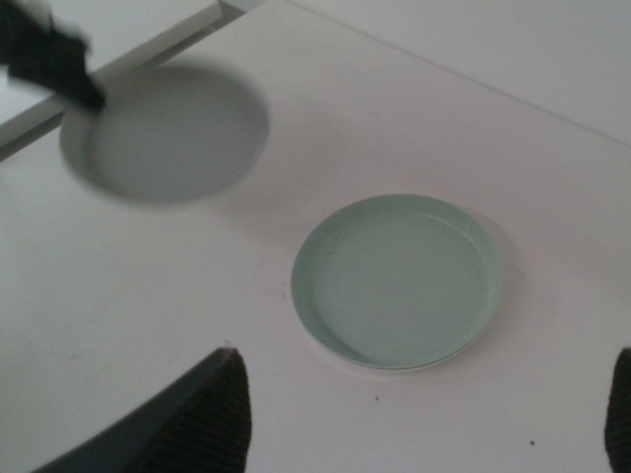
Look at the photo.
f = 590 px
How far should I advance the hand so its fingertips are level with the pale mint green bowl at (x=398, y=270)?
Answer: About 0.402 m, forward only.
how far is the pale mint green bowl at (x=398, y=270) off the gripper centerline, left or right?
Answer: Roughly 0.007 m to the left.
